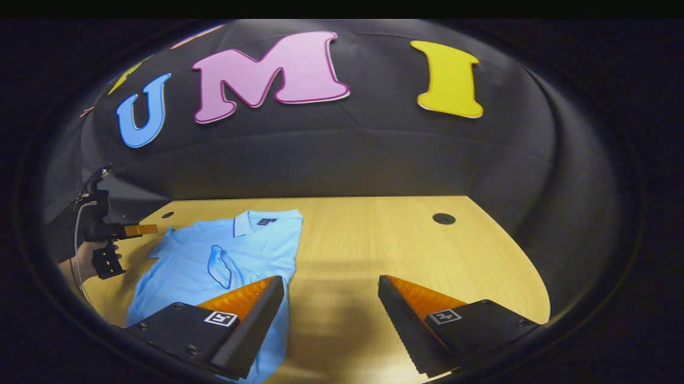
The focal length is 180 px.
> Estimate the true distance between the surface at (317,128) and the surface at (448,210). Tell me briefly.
About 42.3 cm, straight-line.
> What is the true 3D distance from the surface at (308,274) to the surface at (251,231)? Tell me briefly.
Close to 19.5 cm.
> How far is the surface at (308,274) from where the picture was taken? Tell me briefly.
26.2 cm or so.
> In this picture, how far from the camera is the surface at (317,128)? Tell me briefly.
About 40.5 cm.
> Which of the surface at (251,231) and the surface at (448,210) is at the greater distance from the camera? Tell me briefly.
The surface at (448,210) is farther.
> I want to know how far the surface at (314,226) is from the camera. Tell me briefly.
40.2 cm.
